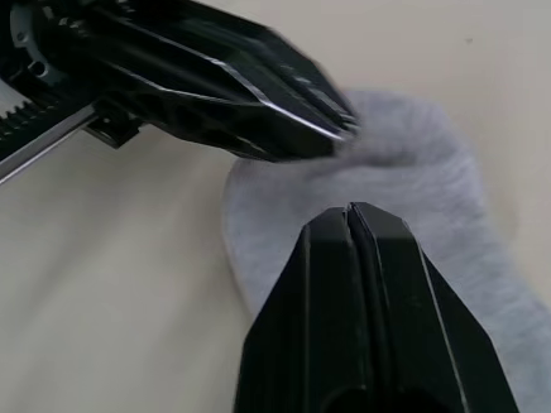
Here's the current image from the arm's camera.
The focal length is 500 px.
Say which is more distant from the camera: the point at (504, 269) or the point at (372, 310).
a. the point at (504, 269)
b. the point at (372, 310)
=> a
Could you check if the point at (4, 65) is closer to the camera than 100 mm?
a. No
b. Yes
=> a
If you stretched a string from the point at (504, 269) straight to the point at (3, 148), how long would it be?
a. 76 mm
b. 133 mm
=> b
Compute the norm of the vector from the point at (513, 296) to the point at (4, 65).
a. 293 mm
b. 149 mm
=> b
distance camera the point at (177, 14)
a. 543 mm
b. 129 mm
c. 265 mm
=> b
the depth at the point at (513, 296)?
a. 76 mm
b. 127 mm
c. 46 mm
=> b
